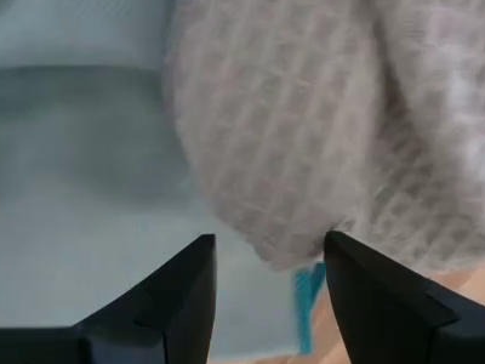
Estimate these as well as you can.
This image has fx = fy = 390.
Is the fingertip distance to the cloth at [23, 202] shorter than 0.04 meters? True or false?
False.
